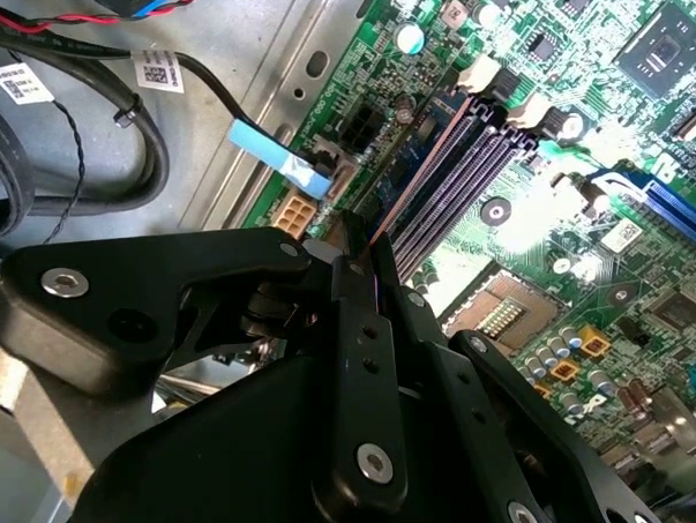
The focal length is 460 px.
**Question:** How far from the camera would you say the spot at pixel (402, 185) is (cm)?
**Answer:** 16.0 centimeters.

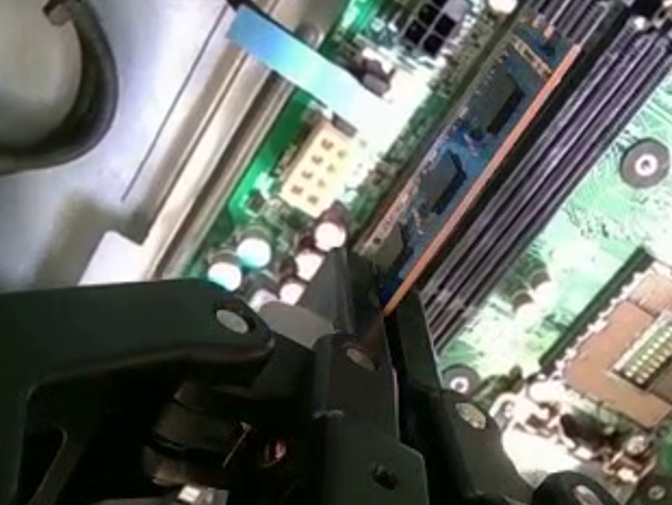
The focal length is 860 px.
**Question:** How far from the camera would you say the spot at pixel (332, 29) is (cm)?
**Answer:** 19.5 centimeters.

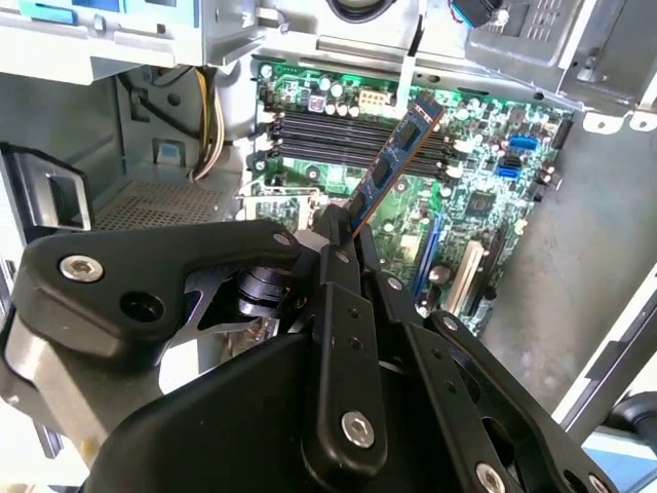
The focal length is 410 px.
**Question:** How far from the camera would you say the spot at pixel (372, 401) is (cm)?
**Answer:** 7.0 centimeters.

